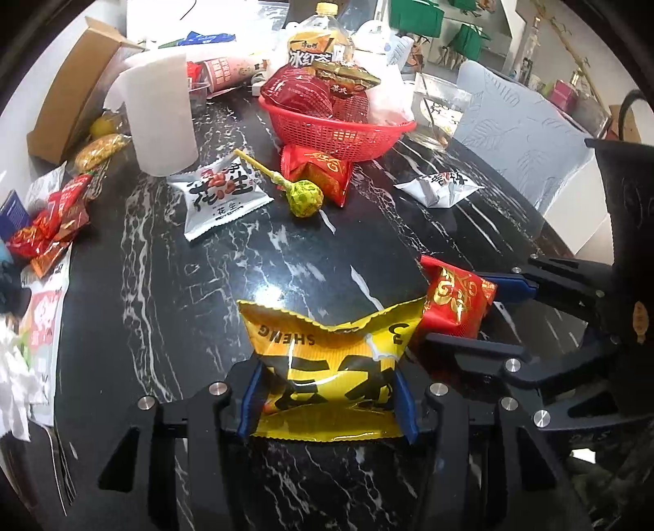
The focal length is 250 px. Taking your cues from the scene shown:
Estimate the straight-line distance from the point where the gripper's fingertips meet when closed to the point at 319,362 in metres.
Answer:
0.048

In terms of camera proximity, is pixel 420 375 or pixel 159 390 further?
pixel 159 390

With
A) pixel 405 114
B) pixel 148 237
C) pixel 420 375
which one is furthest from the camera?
pixel 405 114

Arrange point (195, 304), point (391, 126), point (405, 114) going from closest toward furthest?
1. point (195, 304)
2. point (391, 126)
3. point (405, 114)

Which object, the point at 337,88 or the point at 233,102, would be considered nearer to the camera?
the point at 337,88

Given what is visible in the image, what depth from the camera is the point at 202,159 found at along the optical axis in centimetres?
23.2

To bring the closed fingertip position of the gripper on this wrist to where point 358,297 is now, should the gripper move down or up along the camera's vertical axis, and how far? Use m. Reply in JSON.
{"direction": "up", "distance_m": 0.022}

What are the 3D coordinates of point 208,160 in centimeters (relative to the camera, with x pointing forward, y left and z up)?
(23.2, 12.9, 12.8)

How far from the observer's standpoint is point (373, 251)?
0.592 feet

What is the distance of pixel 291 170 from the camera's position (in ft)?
0.622

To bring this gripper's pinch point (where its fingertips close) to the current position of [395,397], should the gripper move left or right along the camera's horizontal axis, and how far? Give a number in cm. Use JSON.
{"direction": "right", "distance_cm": 2.6}

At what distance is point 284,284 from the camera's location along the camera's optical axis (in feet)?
0.507

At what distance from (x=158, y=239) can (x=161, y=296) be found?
5.5cm

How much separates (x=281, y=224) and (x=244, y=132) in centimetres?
19.4

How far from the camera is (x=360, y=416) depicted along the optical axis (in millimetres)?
95

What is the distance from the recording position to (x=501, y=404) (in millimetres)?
60

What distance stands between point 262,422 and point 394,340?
70 mm

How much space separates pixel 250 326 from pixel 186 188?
4.92 inches

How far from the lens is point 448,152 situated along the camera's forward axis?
32.7 cm

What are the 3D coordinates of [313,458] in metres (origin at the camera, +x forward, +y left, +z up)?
(0.099, 0.006, -0.089)

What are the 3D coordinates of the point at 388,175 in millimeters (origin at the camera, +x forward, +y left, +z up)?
(249, -68, 109)

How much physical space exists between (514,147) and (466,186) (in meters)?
0.473

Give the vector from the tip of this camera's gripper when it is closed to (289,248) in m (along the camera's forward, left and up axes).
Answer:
(0.041, 0.025, 0.054)

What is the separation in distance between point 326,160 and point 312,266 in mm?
91

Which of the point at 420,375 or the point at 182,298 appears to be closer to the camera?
the point at 420,375

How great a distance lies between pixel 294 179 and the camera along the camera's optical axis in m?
0.191

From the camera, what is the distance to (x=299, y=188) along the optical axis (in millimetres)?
172
